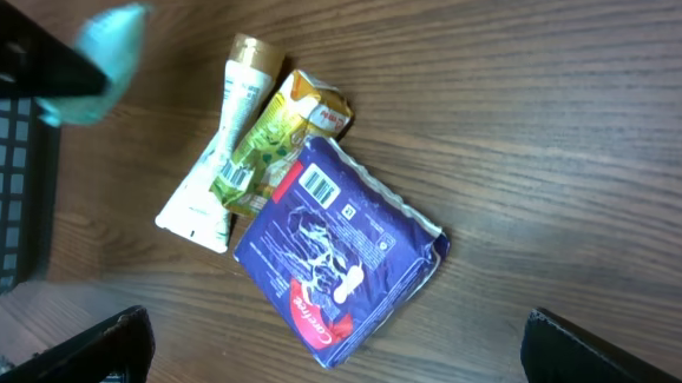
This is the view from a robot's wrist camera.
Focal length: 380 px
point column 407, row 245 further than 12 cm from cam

Yes

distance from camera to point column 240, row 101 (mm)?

335 mm or so.

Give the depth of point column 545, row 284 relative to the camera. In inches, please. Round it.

10 in.

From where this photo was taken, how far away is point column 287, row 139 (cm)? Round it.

It's roughly 30 cm from the lens.

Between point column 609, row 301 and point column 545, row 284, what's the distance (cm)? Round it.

Estimated: 4 cm.

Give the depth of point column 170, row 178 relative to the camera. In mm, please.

Its depth is about 444 mm.

